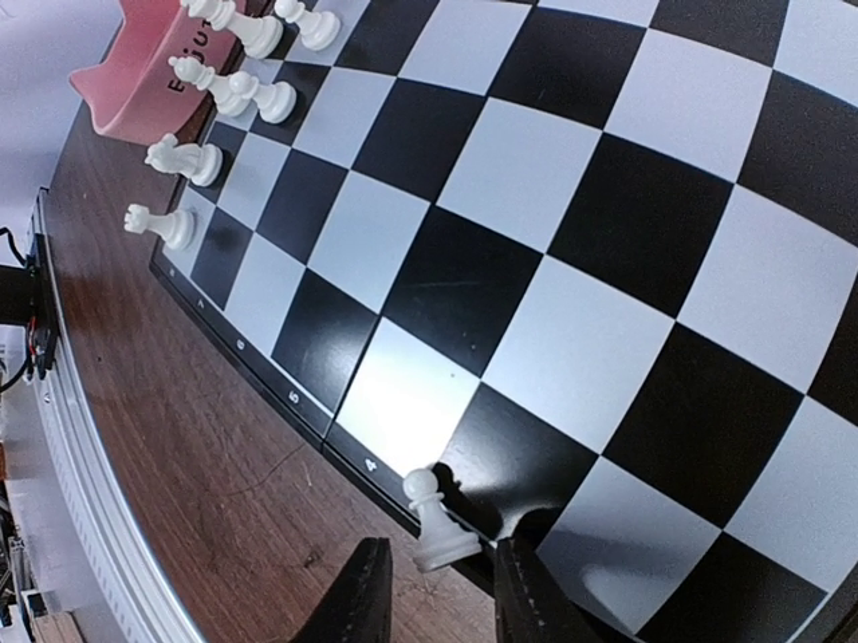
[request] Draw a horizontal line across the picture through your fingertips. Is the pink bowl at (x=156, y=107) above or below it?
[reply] Above.
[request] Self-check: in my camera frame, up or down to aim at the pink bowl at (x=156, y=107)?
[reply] Up.
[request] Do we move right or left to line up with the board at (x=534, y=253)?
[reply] Right.
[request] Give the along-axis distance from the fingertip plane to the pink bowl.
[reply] 16.1 cm.
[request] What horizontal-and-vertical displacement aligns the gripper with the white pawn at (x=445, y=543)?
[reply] 0.1 cm right; 0.3 cm up.
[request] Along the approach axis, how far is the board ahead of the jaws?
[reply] 3.3 cm.
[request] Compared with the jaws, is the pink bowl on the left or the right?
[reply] Left.
